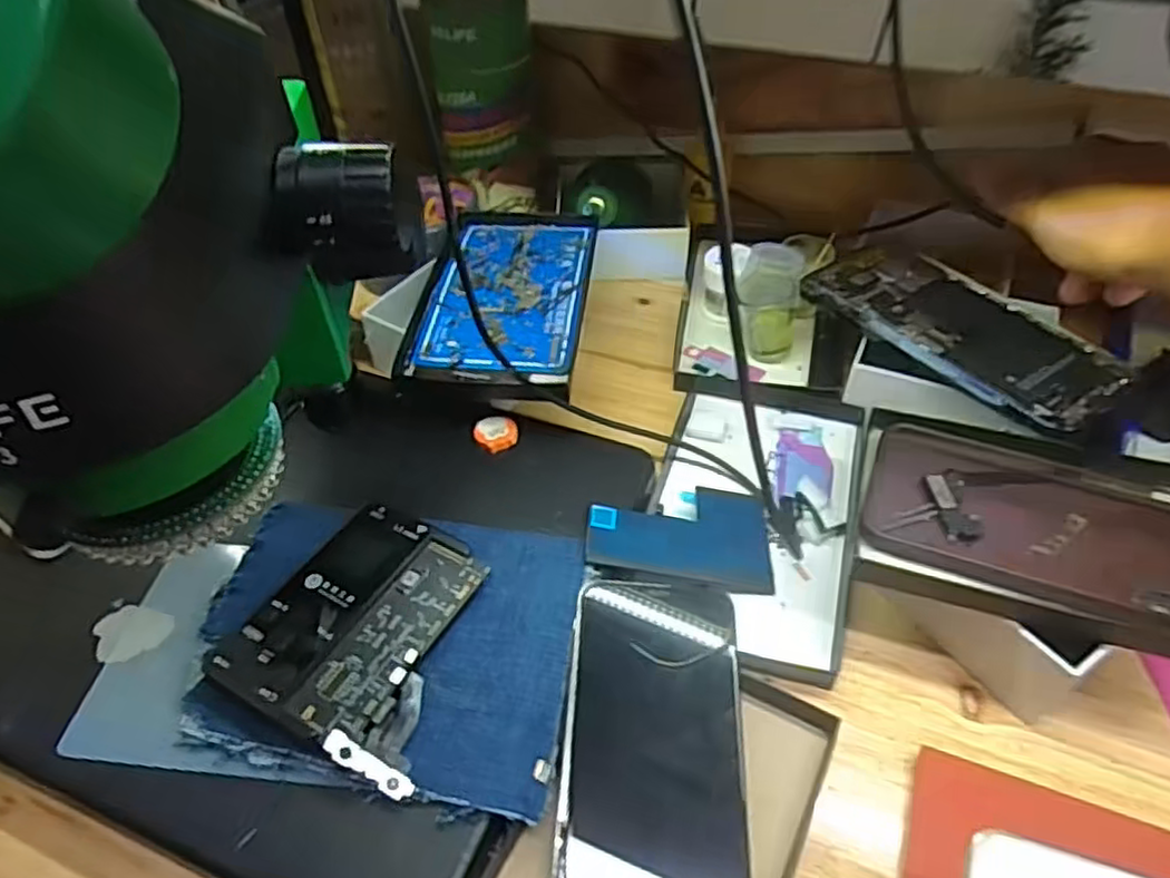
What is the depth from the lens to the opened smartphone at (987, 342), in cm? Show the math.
Opposite edges: (827, 263), (1106, 410)
True span across the line of sight ~ 17.6 cm
Apparent span = sqrt((1106 - 827)**2 + (410 - 263)**2) = 315 px
Focal length ~ 750 px
Depth = focal length * true span / apparent span = 750 * 17.6 / 315 = 41.9 cm
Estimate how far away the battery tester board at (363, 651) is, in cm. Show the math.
Opposite edges: (433, 527), (299, 742)
True span across the line of sight ~ 11.1 cm
Apparent span = sqrt((433 - 299)**2 + (742 - 527)**2) = 253 px
Depth = focal length * true span / apparent span = 750 * 11.1 / 253 = 32.9 cm
